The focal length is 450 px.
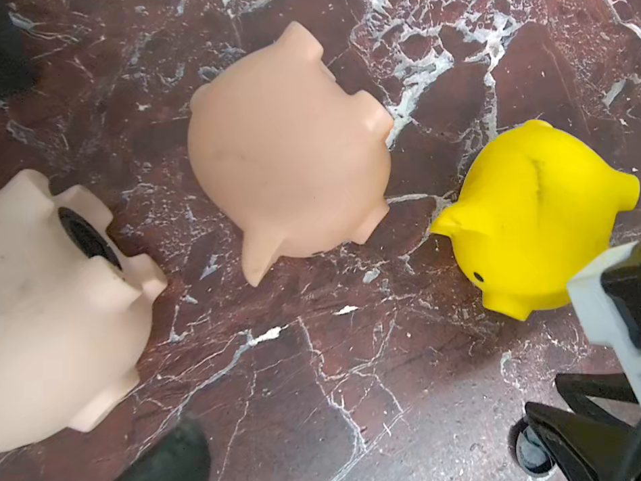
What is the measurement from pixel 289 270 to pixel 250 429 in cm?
9.4

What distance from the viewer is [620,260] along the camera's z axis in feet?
0.50

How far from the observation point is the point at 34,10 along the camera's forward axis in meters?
0.34

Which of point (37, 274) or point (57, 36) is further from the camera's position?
point (57, 36)

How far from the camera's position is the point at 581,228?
23.3cm

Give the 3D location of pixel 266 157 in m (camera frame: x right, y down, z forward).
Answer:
(-0.024, -0.040, 0.236)

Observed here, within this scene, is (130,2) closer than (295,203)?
No

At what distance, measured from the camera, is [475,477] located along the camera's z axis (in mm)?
322

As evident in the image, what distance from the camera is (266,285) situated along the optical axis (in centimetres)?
33.0

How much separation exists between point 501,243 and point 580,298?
0.09 meters

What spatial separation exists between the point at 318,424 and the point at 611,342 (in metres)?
0.21

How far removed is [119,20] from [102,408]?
23.4 cm

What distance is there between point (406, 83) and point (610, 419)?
0.821 ft

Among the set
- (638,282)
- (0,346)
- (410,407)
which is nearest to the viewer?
(638,282)

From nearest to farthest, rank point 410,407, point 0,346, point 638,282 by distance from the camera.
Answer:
point 638,282 → point 0,346 → point 410,407

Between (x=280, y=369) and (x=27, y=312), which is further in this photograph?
(x=280, y=369)

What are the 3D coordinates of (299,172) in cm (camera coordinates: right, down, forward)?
(-0.8, -3.3, 23.6)

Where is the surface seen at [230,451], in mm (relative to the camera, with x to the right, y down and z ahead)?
(-50, 121, 323)

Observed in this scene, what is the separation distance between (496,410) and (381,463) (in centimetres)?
8.7

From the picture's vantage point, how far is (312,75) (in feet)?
0.79

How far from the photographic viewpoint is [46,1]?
1.120 ft

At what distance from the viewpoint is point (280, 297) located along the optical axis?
330 mm

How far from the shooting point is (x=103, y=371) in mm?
257
